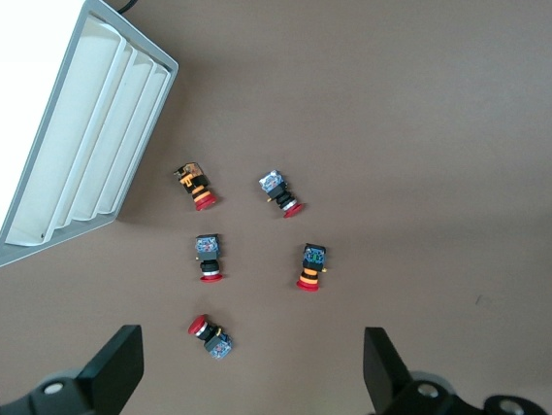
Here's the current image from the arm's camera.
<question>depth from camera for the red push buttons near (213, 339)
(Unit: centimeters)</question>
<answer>65.3 centimeters</answer>
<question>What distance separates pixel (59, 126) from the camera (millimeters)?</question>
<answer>373 millimeters</answer>
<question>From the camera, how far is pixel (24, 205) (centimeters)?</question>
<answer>37.6 centimeters</answer>
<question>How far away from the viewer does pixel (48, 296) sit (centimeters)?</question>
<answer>67.3 centimeters</answer>
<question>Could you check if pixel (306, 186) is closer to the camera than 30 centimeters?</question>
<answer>no</answer>
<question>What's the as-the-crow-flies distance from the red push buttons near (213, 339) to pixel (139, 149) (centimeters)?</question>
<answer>34.6 centimeters</answer>
